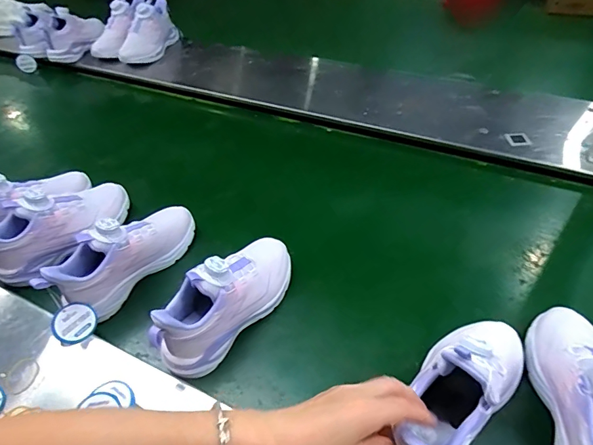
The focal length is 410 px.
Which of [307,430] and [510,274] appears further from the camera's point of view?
[510,274]

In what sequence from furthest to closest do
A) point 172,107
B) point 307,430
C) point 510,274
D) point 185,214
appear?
point 172,107, point 185,214, point 510,274, point 307,430

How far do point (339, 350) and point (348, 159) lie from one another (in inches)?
15.57

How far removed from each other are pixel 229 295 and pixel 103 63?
88.5cm

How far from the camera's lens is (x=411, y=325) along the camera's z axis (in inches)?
20.62

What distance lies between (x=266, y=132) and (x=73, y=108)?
0.560 metres

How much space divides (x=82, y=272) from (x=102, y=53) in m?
0.772

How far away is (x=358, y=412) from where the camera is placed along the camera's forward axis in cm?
32.2

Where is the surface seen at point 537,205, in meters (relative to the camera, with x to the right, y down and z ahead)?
(0.399, -0.029, 0.673)

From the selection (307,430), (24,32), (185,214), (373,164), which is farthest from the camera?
(24,32)

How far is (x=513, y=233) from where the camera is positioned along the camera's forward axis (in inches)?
24.99

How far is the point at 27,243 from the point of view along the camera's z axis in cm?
57.1

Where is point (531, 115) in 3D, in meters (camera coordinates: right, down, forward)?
(0.449, -0.205, 0.779)

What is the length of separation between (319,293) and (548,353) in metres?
0.278

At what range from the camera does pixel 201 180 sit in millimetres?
790

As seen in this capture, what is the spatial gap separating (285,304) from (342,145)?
38.9 centimetres

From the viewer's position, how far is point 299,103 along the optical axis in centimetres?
99.4

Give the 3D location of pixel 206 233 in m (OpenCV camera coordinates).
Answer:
(-0.152, 0.018, 0.688)

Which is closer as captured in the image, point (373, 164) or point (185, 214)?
point (185, 214)

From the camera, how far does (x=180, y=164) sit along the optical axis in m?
0.798

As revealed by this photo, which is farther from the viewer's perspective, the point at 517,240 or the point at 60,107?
the point at 60,107

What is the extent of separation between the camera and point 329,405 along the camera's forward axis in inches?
12.95

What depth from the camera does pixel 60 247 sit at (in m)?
0.605
